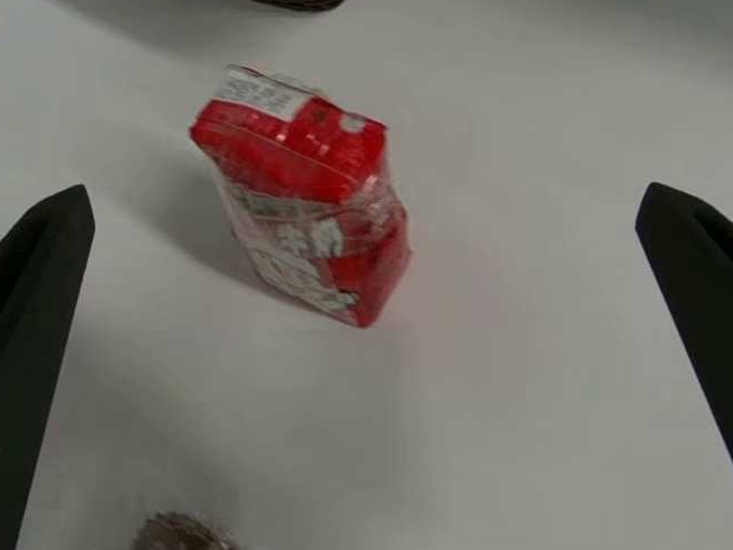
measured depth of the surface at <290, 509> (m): 0.23
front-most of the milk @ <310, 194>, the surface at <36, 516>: milk @ <310, 194>
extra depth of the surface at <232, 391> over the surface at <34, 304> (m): 0.16
